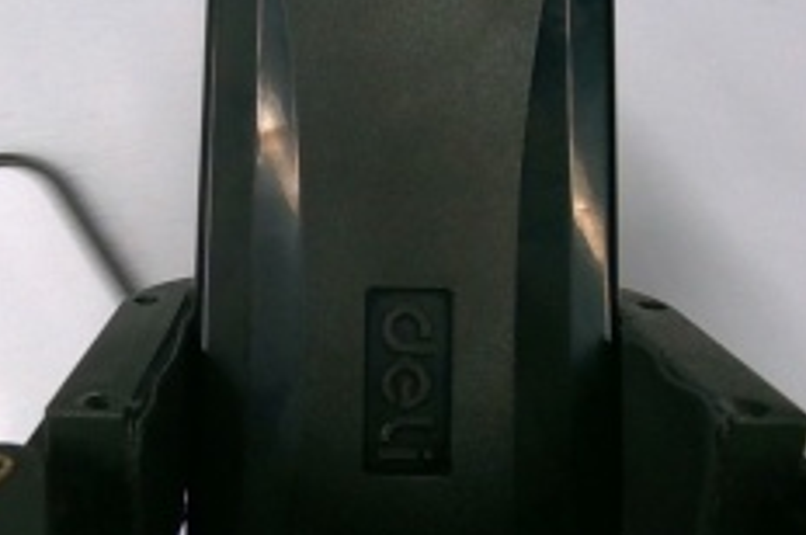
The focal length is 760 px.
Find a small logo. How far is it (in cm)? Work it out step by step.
Position in the image: (408, 314)
Opposite edges: (408, 290), (408, 470)
Span in pixels = 470 − 290 = 180 px
Real span ≈ 1.8 cm
Distance from the camera = focal length × real span ÷ span in pixels = 760 × 1.8 ÷ 180 = 7.6 cm
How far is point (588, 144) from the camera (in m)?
0.078
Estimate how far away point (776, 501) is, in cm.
6.1
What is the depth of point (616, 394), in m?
0.077
